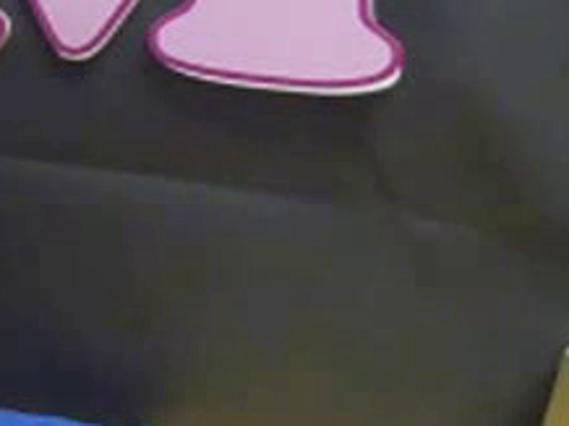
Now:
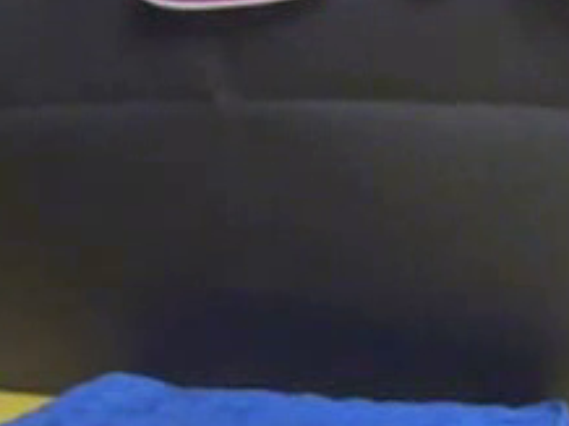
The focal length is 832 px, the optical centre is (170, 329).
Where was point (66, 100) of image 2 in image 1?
out of view
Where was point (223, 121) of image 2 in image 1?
out of view
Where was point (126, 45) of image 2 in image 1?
out of view
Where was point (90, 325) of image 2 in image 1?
out of view
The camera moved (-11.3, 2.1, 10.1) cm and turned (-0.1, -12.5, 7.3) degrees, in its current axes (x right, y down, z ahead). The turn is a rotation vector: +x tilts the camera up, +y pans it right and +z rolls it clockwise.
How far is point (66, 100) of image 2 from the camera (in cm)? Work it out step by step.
Match in image 1: out of view, so can't triangulate
Depth by eye: about 50.2 cm
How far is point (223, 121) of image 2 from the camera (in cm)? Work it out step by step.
Match in image 1: out of view, so can't triangulate
Depth by eye: about 47.1 cm
